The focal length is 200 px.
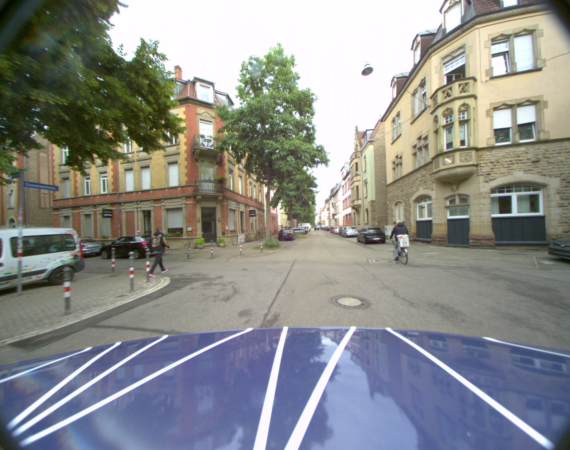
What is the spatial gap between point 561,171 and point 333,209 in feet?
194

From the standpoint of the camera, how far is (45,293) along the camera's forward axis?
580 centimetres

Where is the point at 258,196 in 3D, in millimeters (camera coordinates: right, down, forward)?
(-3813, -4283, 28111)

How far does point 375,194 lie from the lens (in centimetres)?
2540

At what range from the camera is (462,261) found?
8795 millimetres

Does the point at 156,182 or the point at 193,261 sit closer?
the point at 193,261

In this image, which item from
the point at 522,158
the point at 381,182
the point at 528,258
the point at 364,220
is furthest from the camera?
the point at 364,220

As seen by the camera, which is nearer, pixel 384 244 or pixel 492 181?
pixel 492 181

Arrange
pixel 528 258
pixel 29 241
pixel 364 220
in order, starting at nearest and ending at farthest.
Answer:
pixel 29 241 → pixel 528 258 → pixel 364 220

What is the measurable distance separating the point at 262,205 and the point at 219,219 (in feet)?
45.5

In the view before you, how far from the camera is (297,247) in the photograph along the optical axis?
15.8 metres

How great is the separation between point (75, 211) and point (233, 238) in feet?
52.7

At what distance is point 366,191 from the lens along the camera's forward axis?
92.7ft

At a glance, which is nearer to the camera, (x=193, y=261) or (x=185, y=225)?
(x=193, y=261)

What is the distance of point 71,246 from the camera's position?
21.2 feet

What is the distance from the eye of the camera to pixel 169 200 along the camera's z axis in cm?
1639

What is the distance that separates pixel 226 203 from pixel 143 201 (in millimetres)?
6968

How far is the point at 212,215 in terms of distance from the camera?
18.5 meters

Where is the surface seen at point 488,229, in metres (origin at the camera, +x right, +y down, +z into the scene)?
(10.65, 0.10, 10.52)

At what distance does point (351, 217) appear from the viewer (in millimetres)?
39434

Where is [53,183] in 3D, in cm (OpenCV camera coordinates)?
(-2894, -545, 2488)

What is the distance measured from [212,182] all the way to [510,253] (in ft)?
59.6

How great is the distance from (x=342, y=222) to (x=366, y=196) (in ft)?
92.2
